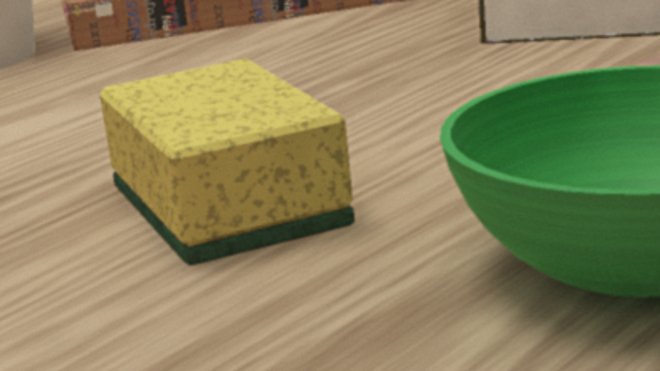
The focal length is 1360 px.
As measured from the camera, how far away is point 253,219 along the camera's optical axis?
1.356ft

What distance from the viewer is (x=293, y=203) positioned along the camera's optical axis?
0.417m

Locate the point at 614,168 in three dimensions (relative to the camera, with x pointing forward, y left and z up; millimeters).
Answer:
(415, -86, 5)

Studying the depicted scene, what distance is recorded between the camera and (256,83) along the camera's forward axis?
457mm

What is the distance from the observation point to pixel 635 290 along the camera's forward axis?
1.149ft

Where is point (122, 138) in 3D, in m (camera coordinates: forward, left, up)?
(0.453, 0.069, 0.016)

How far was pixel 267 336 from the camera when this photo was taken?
0.361m

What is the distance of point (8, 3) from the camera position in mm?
654

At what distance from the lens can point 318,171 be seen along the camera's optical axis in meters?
0.418

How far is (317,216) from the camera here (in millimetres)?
423

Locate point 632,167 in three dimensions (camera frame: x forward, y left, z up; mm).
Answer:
(414, -91, 5)

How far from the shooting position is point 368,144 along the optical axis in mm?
501
